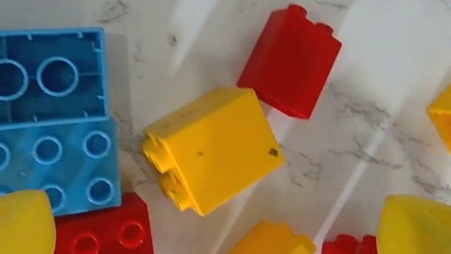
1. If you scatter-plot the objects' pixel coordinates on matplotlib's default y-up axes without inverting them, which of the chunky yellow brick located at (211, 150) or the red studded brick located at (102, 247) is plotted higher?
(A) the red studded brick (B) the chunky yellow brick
A
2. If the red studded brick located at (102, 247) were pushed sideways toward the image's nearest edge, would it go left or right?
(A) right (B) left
B
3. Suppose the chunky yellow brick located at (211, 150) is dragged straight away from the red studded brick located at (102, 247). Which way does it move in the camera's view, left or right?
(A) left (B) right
B
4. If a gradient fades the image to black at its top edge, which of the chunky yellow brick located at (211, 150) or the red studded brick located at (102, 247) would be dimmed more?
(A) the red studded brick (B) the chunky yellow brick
B
